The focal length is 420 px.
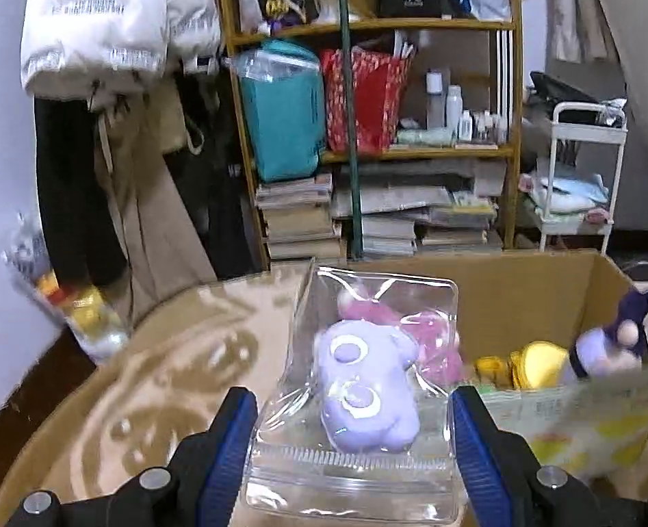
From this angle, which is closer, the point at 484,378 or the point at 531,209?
the point at 484,378

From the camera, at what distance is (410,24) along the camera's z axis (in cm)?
84.1

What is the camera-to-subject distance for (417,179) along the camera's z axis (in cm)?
108.5

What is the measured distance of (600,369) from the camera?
0.621ft

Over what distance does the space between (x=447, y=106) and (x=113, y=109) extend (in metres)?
0.813

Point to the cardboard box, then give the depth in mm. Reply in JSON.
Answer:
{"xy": [584, 278], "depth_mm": 305}

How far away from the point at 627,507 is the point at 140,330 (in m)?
0.535

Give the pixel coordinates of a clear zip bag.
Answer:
(358, 477)

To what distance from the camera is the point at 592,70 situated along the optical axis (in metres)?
0.976

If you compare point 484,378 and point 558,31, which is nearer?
point 484,378

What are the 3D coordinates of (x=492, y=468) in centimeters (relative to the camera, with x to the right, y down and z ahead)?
(3.5, 4.3, 7.6)

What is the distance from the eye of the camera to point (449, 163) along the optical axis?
105.6cm

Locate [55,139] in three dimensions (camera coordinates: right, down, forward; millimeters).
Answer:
(-597, -280, 769)

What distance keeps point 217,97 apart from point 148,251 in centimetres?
46.1

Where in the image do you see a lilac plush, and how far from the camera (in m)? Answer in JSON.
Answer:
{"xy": [365, 388], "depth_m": 0.117}

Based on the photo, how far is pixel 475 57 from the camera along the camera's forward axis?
3.508ft

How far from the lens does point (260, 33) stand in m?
0.874

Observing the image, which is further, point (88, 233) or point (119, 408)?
point (88, 233)

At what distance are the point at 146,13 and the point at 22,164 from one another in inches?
22.79

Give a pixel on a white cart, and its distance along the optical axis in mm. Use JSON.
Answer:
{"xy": [577, 176], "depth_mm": 928}

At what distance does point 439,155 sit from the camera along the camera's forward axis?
97.8 cm
